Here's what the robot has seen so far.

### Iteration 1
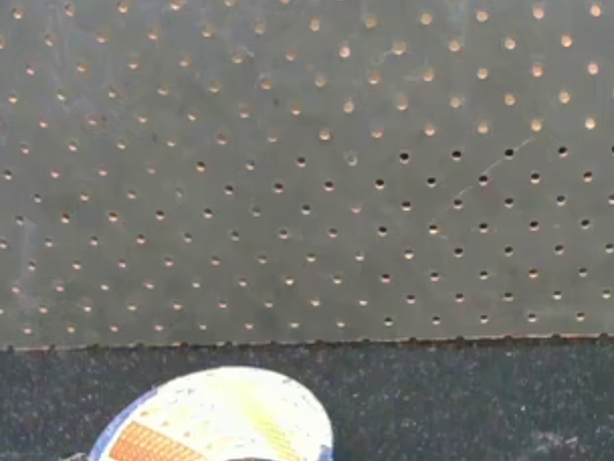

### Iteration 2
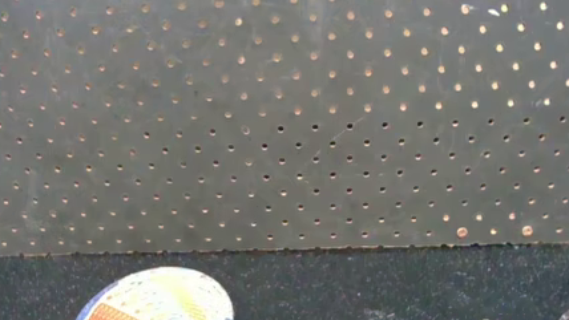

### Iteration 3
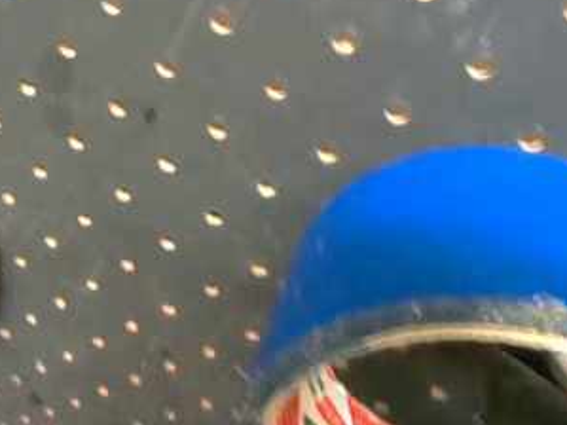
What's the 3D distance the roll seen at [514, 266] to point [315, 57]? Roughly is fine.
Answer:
about 6 cm
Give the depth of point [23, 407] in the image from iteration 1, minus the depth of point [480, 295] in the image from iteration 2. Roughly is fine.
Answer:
6 cm
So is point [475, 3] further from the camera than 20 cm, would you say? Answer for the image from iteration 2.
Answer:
yep
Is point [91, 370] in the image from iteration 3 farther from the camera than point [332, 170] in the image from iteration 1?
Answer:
nope
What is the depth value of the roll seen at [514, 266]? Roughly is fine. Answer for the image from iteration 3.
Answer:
about 10 cm
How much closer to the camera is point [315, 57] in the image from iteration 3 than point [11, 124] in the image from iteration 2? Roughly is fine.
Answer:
20 cm
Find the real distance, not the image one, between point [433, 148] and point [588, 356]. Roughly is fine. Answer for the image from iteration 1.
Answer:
about 14 cm
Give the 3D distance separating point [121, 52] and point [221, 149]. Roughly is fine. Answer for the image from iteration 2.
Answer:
about 10 cm
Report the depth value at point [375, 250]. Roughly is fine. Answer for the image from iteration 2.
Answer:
about 36 cm
